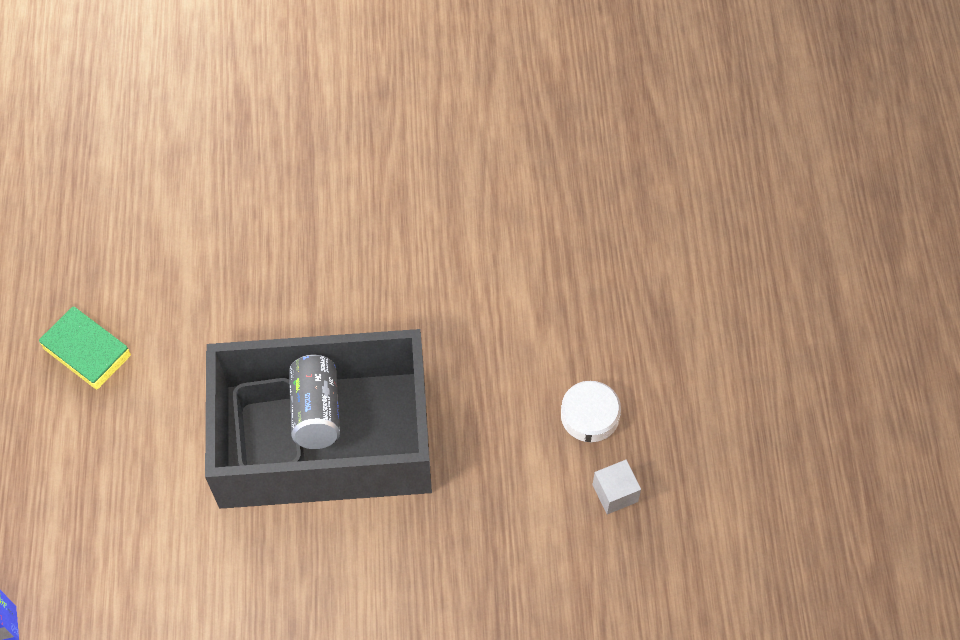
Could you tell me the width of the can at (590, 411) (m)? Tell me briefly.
About 0.08 m, judging by the image.
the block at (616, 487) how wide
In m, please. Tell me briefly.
Maybe 0.06 m.
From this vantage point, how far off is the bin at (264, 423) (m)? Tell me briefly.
About 2.15 m from the camera.
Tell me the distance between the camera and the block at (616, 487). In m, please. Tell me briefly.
Around 2.05 m.
